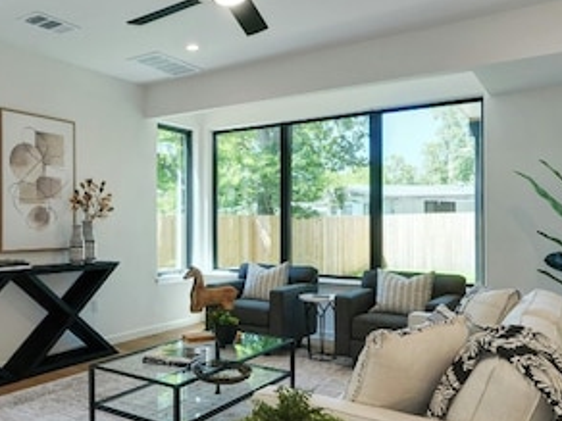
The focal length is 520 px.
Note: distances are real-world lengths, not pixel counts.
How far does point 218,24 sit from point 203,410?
2.75 meters

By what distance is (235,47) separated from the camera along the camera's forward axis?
14.9ft

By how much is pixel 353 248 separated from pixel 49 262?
3.20 m

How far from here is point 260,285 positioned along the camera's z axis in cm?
555

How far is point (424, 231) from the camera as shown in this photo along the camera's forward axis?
559cm

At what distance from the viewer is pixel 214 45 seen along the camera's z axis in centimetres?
446

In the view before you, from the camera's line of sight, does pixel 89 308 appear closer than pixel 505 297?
No

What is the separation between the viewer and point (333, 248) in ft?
19.8

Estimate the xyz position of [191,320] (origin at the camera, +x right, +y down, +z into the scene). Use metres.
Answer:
(-1.14, 1.35, 6.34)

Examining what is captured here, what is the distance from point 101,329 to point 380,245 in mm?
3025

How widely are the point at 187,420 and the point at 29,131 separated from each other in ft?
9.84

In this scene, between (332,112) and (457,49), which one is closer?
(457,49)

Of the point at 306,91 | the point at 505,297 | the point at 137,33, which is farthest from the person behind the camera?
the point at 306,91

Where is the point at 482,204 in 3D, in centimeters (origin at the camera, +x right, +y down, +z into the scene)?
(176, -5, 525)

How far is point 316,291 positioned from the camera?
216 inches

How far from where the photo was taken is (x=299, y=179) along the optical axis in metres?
6.32

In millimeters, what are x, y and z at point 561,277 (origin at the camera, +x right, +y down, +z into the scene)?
(2265, 573, 4921)

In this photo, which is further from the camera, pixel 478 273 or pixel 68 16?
pixel 478 273

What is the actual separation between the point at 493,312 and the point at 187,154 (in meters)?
4.53

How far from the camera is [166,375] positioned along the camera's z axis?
107 inches

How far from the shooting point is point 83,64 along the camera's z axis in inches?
188

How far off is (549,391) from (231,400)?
1773mm

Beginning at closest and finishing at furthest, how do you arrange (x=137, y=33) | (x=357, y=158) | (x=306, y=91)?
(x=137, y=33), (x=306, y=91), (x=357, y=158)
